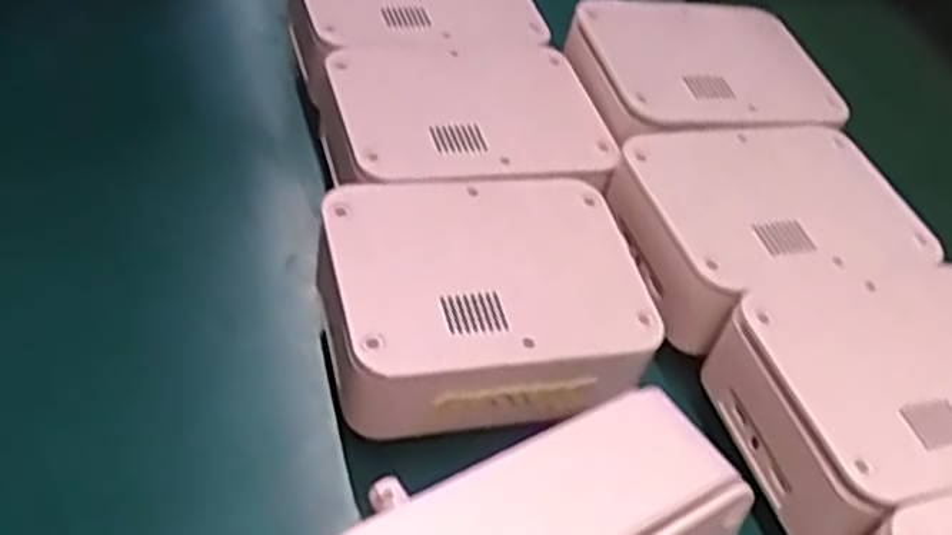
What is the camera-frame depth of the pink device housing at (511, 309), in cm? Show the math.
Opposite edges: (325, 314), (659, 314)
Real size across the line of sight ≈ 13.8 cm
Size in the image = 659 - 325 = 334 px
Focal length ≈ 990 px
Distance from the camera = focal length · real size / size in the image = 990 · 13.8 / 334 = 40.9 cm
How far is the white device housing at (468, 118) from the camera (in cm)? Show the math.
Opposite edges: (320, 126), (610, 132)
Real size across the line of sight ≈ 14.1 cm
Size in the image = √((610 - 320)² + (132 - 126)²) = 290 px
Distance from the camera = focal length · real size / size in the image = 990 · 14.1 / 290 = 48.1 cm
